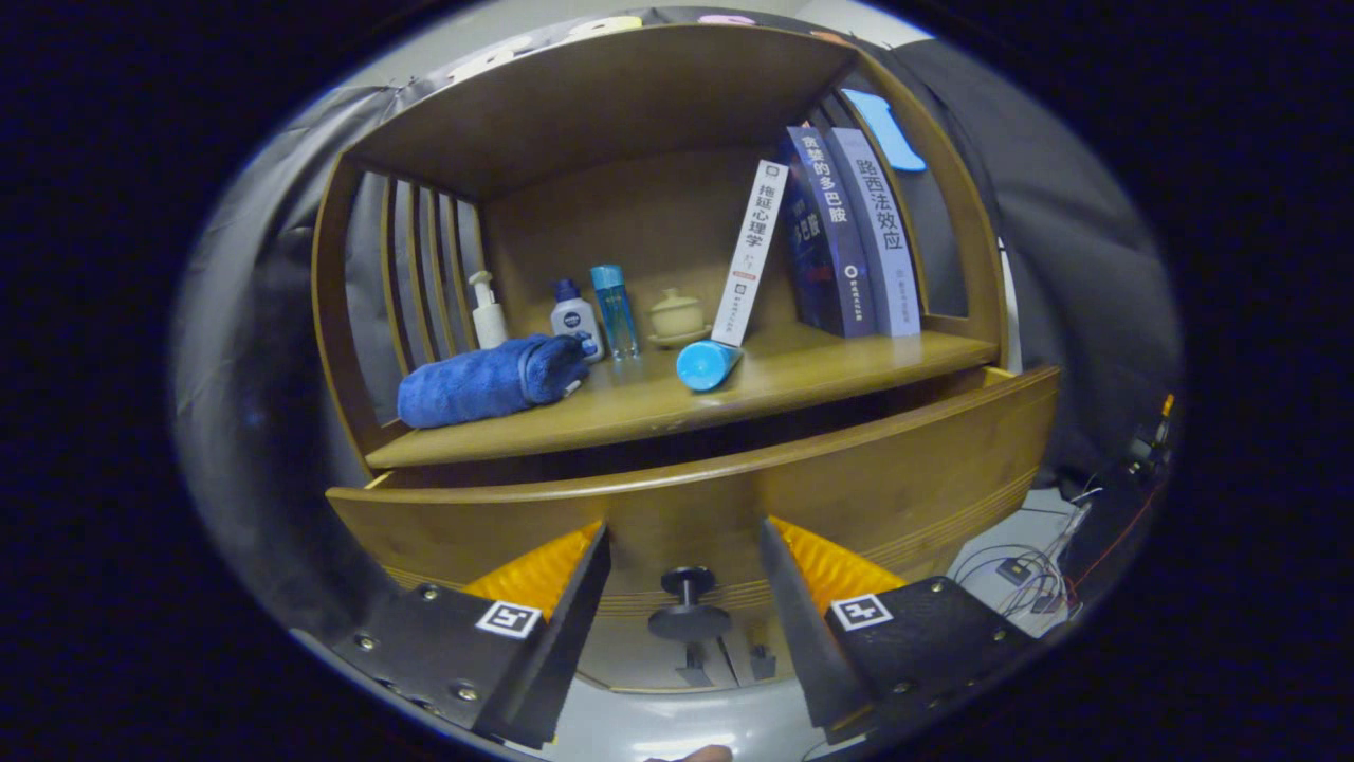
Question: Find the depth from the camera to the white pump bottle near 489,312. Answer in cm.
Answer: 40.8 cm

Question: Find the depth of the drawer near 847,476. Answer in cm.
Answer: 13.9 cm

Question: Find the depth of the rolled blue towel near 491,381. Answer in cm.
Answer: 24.3 cm

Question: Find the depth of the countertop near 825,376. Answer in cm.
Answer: 20.0 cm

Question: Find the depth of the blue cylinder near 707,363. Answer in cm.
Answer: 20.9 cm

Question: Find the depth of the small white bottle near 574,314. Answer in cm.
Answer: 44.0 cm

